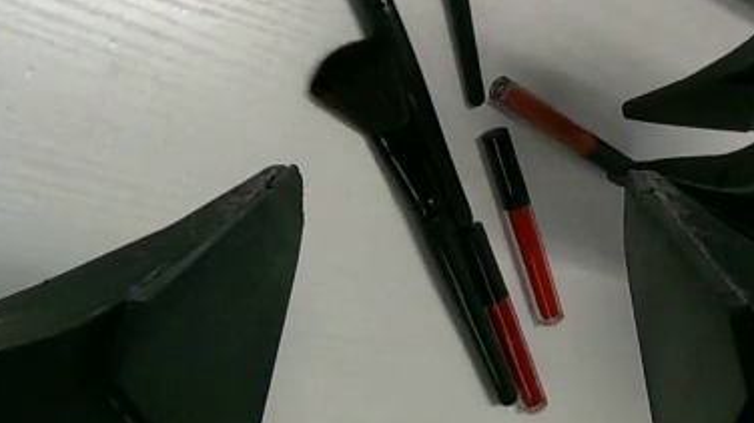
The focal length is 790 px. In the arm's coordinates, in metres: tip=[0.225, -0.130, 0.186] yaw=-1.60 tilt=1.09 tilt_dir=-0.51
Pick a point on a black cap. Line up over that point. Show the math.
Black cap: at (496, 141)
Spot straight below the gripper: (154, 150)
Offset right in the picture ≈ 0.150 m
Offset up in the picture ≈ 0.000 m
Picture right, in the arm's axes = (cos(yaw), sin(yaw)) = (cos(-1.60), sin(-1.60)) = (-0.029, -1.000)
Picture up, in the arm's axes = (-sin(yaw), cos(yaw)) = (1.000, -0.029)
Move = offset right × picture right + offset up × picture up = 0.150 × (-0.029, -1.000) + 0.000 × (1.000, -0.029) = (-0.004, -0.150) m
Goal = tip + move = (0.225, -0.130) + (-0.004, -0.150) = (0.221, -0.280) m
Distance to move = √((-0.004)² + (-0.150)²) = 0.150 m
Lined up before moving (within 0.02 m)? 0.150 ≥ 0.02, so no
